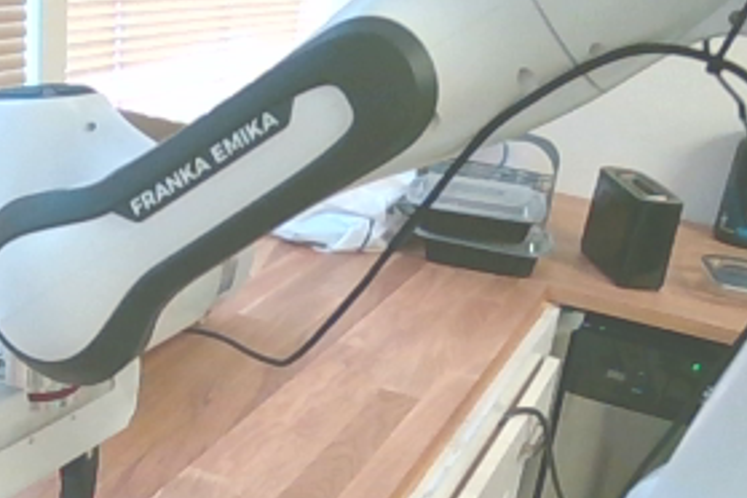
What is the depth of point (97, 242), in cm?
50.4
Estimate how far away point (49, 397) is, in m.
0.677
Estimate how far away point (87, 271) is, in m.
0.507
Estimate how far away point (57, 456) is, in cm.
72.0
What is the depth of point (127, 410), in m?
0.782
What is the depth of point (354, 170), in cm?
47.0
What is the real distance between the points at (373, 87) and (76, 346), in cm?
18.9
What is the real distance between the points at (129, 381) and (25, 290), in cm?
25.9
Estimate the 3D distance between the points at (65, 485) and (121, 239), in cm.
31.7
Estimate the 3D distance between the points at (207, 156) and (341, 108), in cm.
6.4
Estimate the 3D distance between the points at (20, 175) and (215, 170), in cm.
17.1
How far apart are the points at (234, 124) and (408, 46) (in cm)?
8.3
